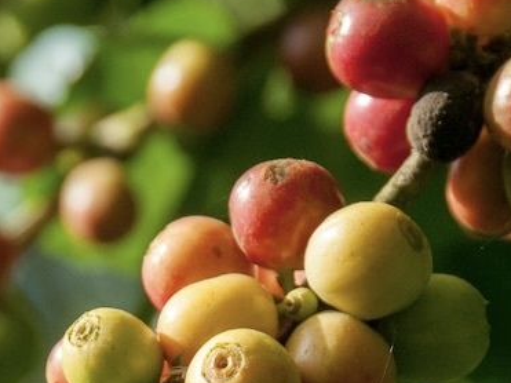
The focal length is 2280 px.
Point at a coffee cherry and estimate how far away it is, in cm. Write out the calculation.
Pixel: (368, 259)
Edge pixels: (306, 263), (430, 255)
Size in pixels = √((430 - 306)² + (263 - 255)²) = 124 px
Real size ≈ 1.3 cm
Depth = focal length · real size / size in pixels = 2280 · 1.3 / 124 = 23.9 cm
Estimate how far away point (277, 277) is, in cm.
26.6
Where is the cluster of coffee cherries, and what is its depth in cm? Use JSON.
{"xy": [254, 374], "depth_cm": 23.9}
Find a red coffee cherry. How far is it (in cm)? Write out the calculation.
Pixel: (387, 40)
Edge pixels: (328, 37), (449, 44)
Size in pixels = √((449 - 328)² + (44 - 37)²) = 121 px
Real size ≈ 1.4 cm
Depth = focal length · real size / size in pixels = 2280 · 1.4 / 121 = 26.4 cm
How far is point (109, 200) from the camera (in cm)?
39.3
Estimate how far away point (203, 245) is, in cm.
25.8
